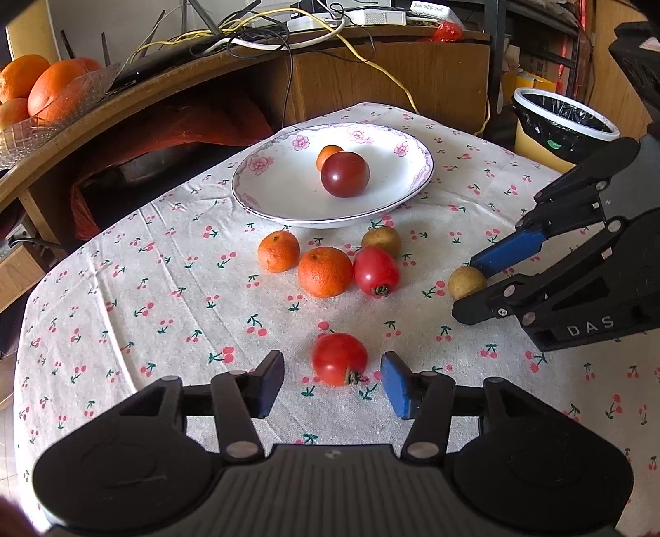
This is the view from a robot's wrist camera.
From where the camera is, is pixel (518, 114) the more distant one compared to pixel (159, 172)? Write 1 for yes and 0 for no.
1
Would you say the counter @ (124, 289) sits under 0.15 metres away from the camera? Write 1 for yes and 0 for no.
0
